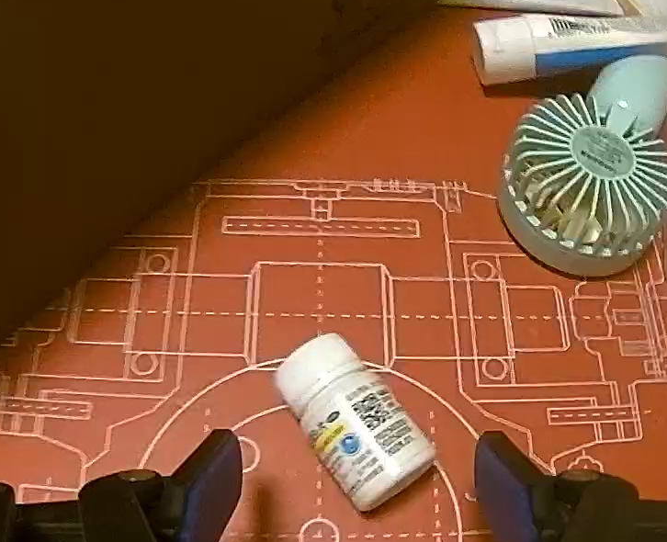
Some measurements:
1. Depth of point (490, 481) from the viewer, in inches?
5.0 in
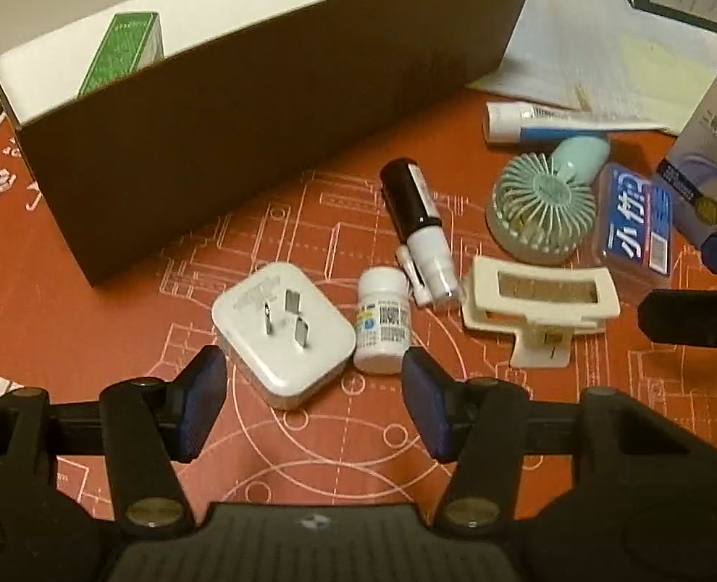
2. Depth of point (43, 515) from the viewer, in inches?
2.2 in
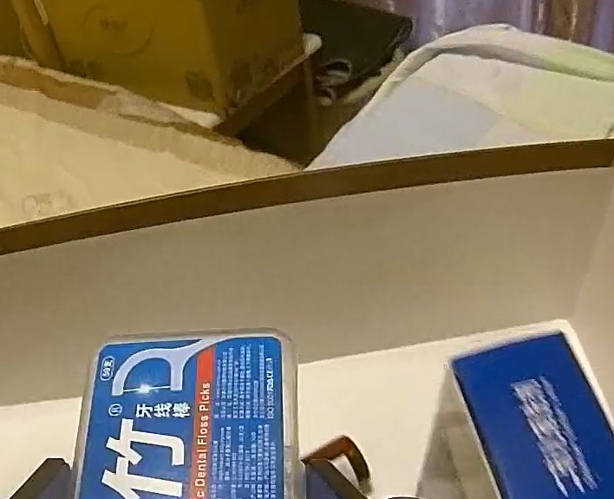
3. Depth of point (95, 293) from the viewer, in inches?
10.3 in
